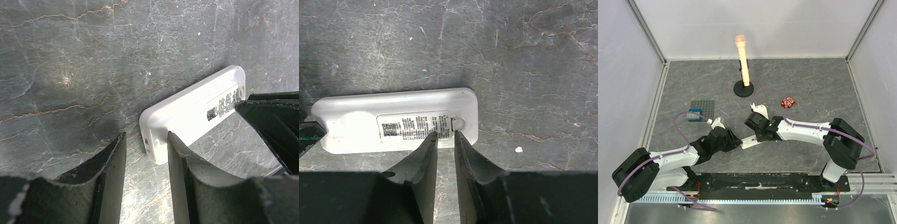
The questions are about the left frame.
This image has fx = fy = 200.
From where this photo was taken, how far away is the remote located at (195, 112), in centimetres? No need to be exact.
17 centimeters
Next, the distance between the point at (61, 101) and the remote located at (195, 112). (Unit: centimetres) No need to be exact.
11 centimeters
does the point at (285, 156) sit closer to the lens than the point at (61, 101) does
nope
The point at (228, 145) is how far from the camera, in centimetres? No need to be exact.
26 centimeters
Say which is nearer to the lens: the point at (171, 161) or the point at (224, 45).
the point at (171, 161)
Find the depth of the point at (58, 37). (Unit: centimetres) No need to be exact.
11 centimeters
Is the point at (51, 126) at less than 30 centimeters from the camera?
yep
